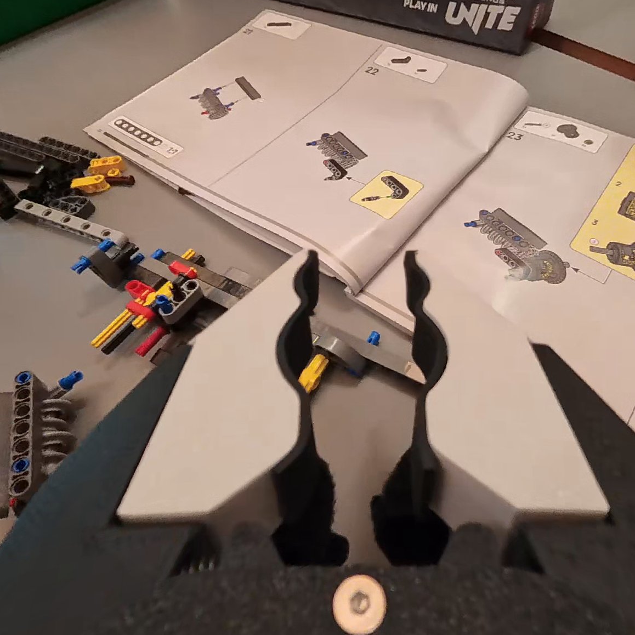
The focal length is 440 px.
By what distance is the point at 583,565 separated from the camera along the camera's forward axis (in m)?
0.054

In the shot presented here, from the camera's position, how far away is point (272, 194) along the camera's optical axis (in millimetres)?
261

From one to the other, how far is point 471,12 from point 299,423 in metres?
0.363

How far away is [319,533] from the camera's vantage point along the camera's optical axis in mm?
179

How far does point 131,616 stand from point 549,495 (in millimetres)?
56

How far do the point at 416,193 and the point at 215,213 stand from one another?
125mm

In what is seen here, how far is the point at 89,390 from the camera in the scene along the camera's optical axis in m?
0.231

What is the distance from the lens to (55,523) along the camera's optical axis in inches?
2.66

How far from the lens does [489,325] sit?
9.5cm

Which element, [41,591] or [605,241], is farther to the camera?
[605,241]

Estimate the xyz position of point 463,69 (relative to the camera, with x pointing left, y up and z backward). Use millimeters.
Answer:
(-103, 173, -290)

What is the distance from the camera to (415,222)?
0.236 meters

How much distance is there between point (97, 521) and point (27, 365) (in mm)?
212

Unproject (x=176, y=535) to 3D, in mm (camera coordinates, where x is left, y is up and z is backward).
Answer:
(18, -29, -64)

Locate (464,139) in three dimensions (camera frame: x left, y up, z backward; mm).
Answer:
(-94, 112, -263)

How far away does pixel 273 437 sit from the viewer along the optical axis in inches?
2.99

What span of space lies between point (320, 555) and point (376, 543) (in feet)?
0.073

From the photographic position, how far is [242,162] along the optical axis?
0.946 feet

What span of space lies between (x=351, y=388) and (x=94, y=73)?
361mm
